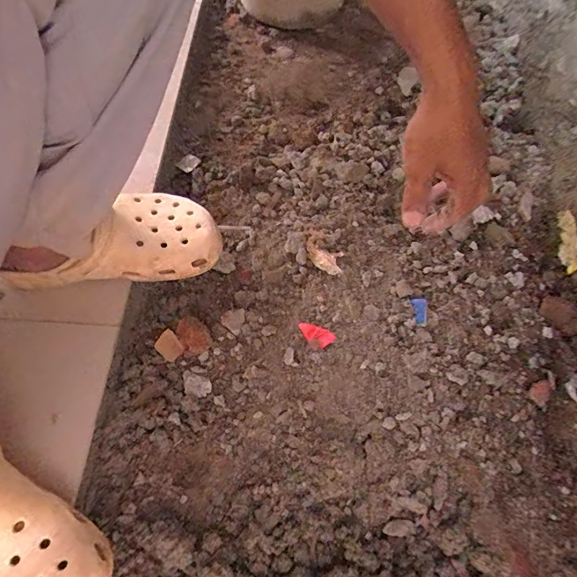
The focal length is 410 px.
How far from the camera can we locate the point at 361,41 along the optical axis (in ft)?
2.30

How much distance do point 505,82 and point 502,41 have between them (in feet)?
0.36

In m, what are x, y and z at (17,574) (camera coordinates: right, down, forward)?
(-0.210, 0.222, 0.317)

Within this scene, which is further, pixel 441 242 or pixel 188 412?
pixel 441 242

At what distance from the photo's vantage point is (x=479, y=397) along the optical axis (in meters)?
0.44

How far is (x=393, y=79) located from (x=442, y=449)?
0.56 m

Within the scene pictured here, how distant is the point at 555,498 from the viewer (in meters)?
0.41

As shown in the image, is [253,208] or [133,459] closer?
[133,459]

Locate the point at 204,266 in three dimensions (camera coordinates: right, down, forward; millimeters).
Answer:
(-95, -25, 463)

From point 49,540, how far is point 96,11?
1.254 ft

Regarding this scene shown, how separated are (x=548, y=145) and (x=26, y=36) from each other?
0.57 metres

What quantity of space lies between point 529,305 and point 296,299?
28.1 cm

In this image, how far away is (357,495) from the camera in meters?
0.41

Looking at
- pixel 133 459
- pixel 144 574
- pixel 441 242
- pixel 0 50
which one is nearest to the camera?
pixel 0 50

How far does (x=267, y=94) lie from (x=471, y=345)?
19.80 inches

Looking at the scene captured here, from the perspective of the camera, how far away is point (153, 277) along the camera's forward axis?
0.46 metres

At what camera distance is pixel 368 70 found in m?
0.67

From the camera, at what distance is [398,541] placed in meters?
0.39

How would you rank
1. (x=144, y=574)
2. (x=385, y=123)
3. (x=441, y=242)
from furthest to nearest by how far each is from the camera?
(x=385, y=123), (x=441, y=242), (x=144, y=574)

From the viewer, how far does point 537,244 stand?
517 millimetres

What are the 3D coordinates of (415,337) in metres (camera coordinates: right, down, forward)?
(0.147, 0.057, 0.474)

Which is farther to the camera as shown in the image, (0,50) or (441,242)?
(441,242)

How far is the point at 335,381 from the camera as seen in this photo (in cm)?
45.2
